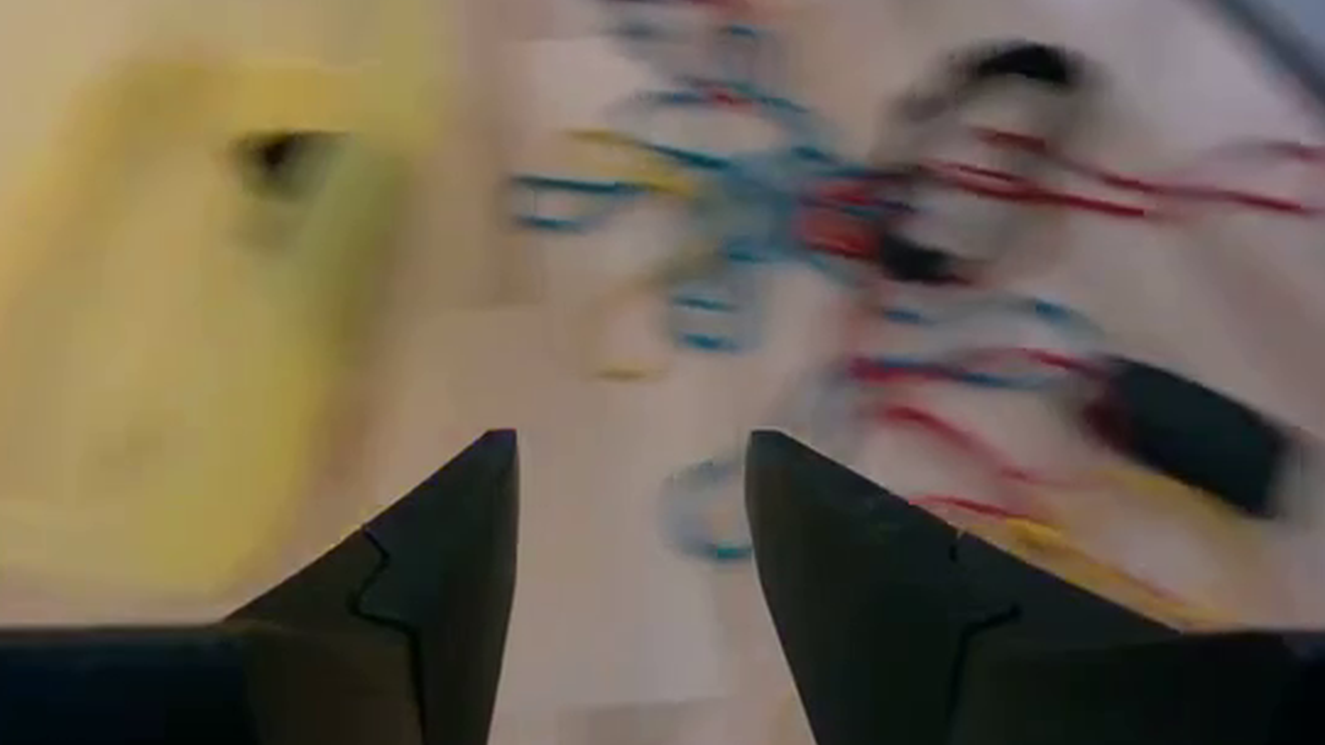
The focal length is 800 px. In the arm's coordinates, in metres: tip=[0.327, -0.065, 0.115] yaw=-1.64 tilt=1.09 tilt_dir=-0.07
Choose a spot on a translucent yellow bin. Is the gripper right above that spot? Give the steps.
Translucent yellow bin: at (57, 388)
Spot straight below the gripper: (609, 713)
Offset right in the image: about -0.176 m
Offset up in the image: about 0.099 m
Image right, in the arm's axes = (cos(yaw), sin(yaw)) = (cos(-1.64), sin(-1.64)) = (-0.069, -0.998)
Image up, in the arm's axes = (-sin(yaw), cos(yaw)) = (0.998, -0.069)
Move = offset right * image right + offset up * image up = -0.176 * (-0.069, -0.998) + 0.099 * (0.998, -0.069) = (0.111, 0.169) m
New position = tip + move = (0.327, -0.065) + (0.111, 0.169) = (0.438, 0.104) m
Length of the move = sqrt(0.111^2 + 0.169^2) = 0.202 m
Lined up (within 0.02 m)? 0.202 >= 0.02, so no
